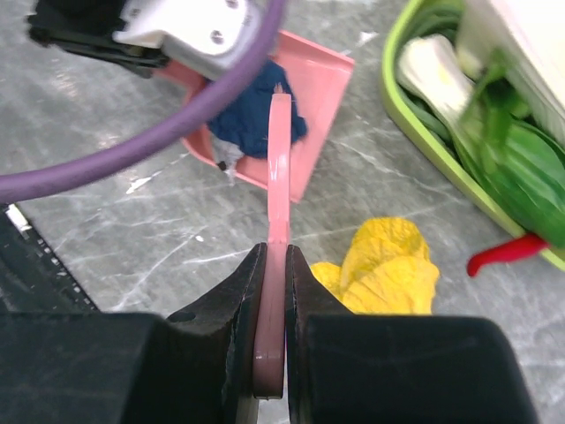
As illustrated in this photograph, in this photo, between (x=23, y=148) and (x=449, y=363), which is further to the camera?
(x=23, y=148)

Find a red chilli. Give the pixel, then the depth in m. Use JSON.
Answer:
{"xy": [503, 256], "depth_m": 0.327}

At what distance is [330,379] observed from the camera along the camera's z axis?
2.9cm

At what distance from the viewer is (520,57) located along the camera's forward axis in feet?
0.868

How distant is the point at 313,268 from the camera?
15.92 inches

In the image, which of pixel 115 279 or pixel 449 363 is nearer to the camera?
pixel 449 363

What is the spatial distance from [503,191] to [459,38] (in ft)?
0.505

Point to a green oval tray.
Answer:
(408,132)

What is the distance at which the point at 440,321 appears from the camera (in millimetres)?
33

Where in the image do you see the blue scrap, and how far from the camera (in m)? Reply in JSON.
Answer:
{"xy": [252, 128], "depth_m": 0.302}

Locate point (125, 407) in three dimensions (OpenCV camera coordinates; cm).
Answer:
(-1.4, 1.6, 2.9)

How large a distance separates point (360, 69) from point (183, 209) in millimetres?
256

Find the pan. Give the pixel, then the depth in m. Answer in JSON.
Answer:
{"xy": [318, 79], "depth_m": 0.332}

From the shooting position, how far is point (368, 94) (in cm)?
40.0

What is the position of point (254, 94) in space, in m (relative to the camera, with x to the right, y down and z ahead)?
(-0.030, -0.099, 0.299)

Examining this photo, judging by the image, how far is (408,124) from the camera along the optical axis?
13.31 inches

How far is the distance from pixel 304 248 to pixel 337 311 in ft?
1.080

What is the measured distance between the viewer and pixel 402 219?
0.390 metres

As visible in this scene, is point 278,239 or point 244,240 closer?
point 278,239

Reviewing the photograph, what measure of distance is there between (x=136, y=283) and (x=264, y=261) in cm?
31.4

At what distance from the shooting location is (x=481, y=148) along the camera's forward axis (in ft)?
1.021
